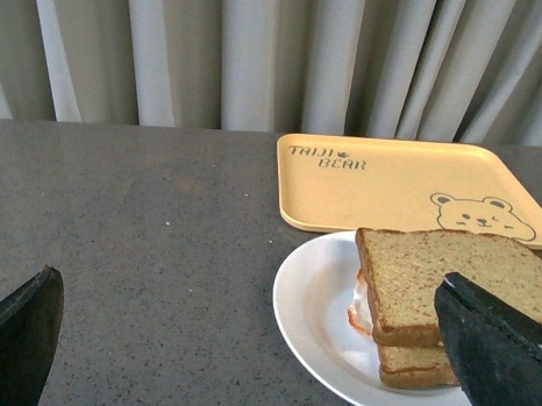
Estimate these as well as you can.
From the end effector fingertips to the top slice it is 31.4 cm.
